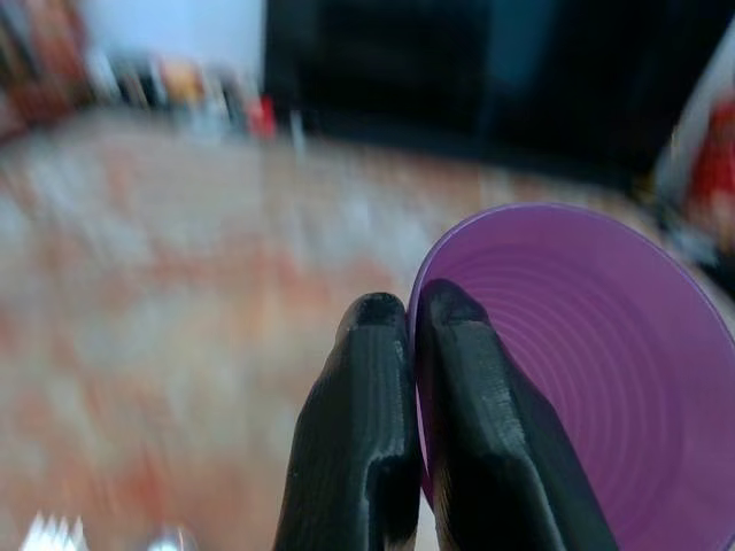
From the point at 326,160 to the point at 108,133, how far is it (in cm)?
40.1

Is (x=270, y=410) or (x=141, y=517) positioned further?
(x=270, y=410)

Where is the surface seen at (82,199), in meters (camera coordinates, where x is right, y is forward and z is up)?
(-0.317, 0.505, 0.086)

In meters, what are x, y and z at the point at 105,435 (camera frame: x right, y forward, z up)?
(-0.151, 0.262, -0.090)

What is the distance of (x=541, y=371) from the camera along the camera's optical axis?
13.9cm

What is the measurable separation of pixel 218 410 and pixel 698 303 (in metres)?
0.26

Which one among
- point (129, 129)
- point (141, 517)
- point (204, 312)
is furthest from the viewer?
point (129, 129)

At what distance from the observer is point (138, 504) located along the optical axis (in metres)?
0.23

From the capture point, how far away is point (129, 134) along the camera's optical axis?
2.760ft

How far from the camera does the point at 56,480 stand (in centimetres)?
23.7

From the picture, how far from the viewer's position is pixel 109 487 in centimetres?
23.8

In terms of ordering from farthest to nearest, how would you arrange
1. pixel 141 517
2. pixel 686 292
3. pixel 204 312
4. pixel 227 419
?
1. pixel 204 312
2. pixel 227 419
3. pixel 141 517
4. pixel 686 292

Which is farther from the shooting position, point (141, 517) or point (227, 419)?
point (227, 419)

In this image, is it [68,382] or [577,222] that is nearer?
[577,222]

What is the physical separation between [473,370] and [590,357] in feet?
0.27

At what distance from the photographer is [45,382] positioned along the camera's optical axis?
0.942 ft

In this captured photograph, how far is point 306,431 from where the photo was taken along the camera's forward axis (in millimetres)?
64

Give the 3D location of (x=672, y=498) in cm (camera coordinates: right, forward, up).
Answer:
(6.7, 10.2, -4.9)

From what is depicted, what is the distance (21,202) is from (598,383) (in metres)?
0.56

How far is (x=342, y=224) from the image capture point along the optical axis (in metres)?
0.55

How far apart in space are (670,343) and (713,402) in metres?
0.02

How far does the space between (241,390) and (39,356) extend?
13.6 centimetres

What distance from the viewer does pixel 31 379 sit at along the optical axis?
0.29m
